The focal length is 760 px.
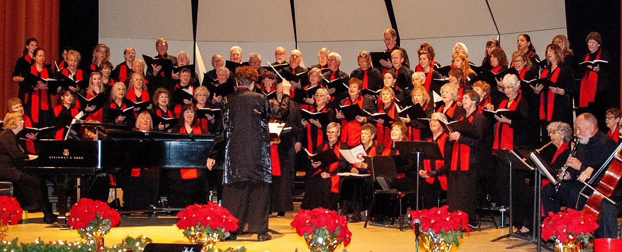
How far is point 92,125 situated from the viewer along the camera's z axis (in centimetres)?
755

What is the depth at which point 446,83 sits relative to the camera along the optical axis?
892 cm

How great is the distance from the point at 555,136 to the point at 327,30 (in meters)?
6.72

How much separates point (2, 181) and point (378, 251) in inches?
180

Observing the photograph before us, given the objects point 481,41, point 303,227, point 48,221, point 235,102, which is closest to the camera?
point 303,227

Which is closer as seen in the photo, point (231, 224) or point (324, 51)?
point (231, 224)

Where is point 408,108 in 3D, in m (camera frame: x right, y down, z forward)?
(1.01, -0.19, 7.91)

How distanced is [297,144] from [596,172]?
3967mm

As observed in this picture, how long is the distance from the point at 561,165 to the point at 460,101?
194 centimetres

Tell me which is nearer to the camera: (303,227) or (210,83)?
(303,227)

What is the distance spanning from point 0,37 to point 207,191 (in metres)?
4.01

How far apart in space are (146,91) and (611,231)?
5.97 meters

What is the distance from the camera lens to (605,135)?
6.39 meters

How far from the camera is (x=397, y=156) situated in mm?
8211

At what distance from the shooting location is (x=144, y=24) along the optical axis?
12664mm

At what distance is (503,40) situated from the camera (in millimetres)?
11898

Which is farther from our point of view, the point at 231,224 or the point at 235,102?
the point at 235,102

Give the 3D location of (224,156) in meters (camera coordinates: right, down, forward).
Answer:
(-0.79, 0.28, 6.92)

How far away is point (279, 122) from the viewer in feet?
29.4

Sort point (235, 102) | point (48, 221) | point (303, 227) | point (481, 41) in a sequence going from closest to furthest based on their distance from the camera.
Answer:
point (303, 227) → point (235, 102) → point (48, 221) → point (481, 41)

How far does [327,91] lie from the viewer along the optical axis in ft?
30.4

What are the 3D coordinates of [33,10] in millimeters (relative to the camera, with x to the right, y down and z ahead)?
(-4013, -1666, 10945)

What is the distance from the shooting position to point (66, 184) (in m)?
7.64
